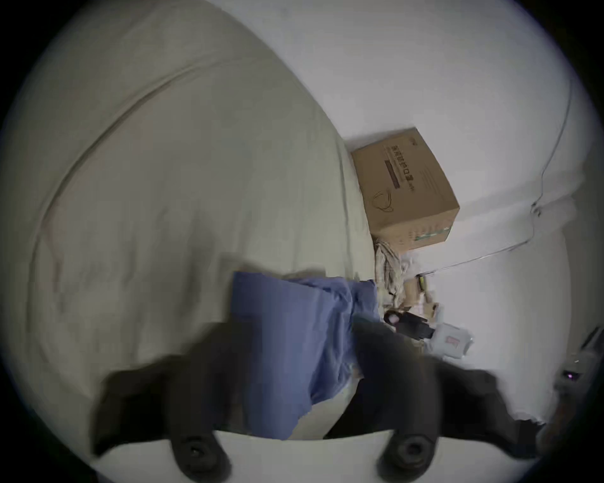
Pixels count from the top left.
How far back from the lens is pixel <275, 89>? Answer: About 342 mm
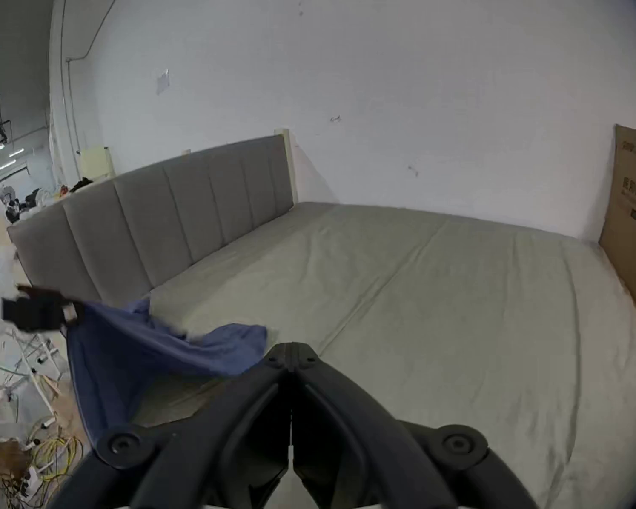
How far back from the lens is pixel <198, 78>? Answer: About 1147 mm
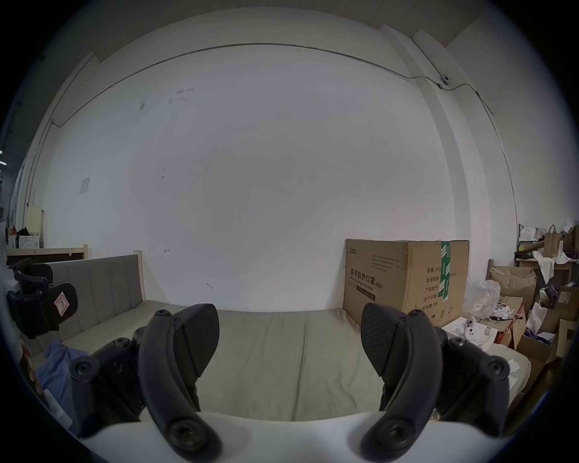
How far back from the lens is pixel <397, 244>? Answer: About 610 mm
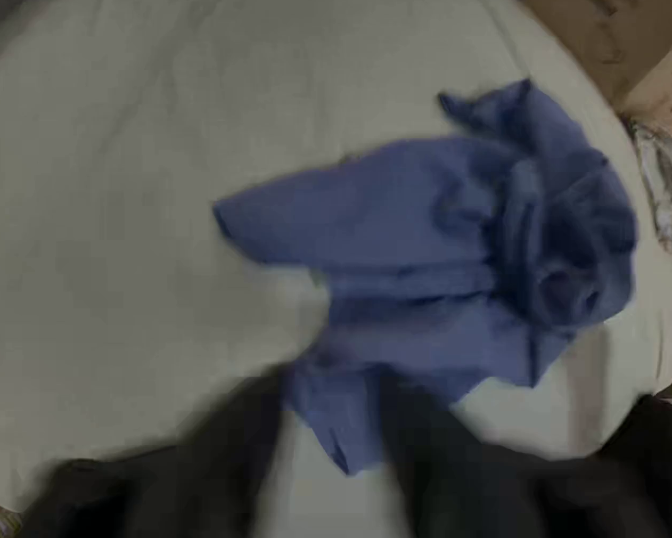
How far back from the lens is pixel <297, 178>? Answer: About 189 mm
